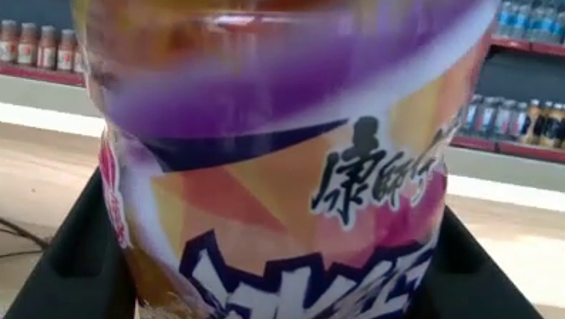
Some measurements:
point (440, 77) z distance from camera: 6.5 cm.
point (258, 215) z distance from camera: 6.5 cm.
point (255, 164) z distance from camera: 6.2 cm.
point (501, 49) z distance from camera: 185.4 cm.
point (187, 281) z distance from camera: 7.2 cm.
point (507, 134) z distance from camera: 182.1 cm.
